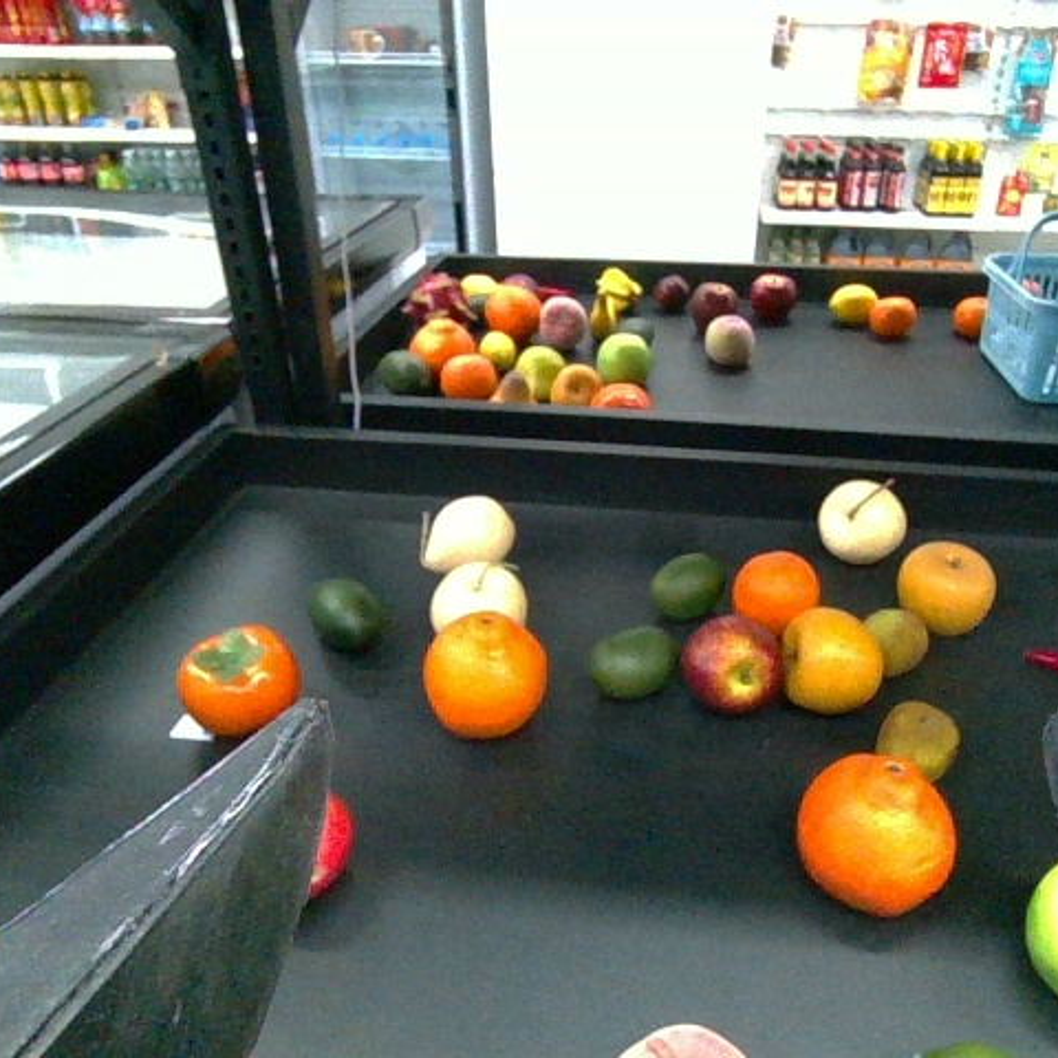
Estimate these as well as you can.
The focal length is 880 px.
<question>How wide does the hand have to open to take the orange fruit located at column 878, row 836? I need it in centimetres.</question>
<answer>9.8</answer>
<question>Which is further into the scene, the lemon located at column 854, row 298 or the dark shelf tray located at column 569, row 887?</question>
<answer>lemon</answer>
